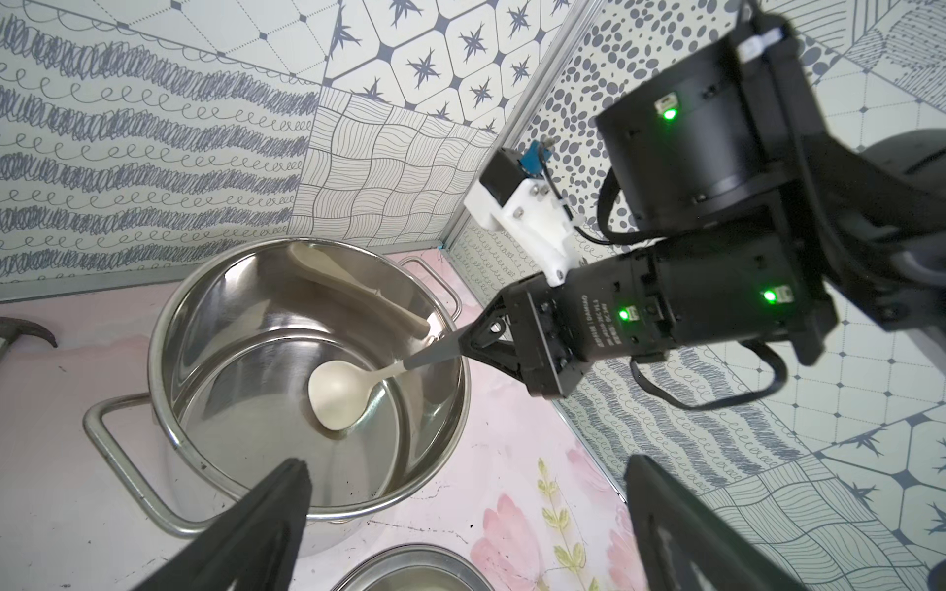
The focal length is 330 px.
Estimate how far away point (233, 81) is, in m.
0.349
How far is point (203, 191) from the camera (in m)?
0.409
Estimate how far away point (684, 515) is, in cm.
7.2
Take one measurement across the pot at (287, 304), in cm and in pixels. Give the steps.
Real size ≈ 23.1 cm
Edges: (196, 270), (383, 508)
Size in pixels = sqrt((383 - 196)^2 + (508 - 270)^2) = 303 px
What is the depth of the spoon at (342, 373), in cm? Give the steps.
Real size ≈ 7.0 cm
Edges: (329, 361), (368, 398)
Size in pixels = sqrt((368 - 329)^2 + (398 - 361)^2) = 54 px
Distance from the camera = focal length * real size / size in pixels = 330 * 7.0 / 54 = 42.8 cm
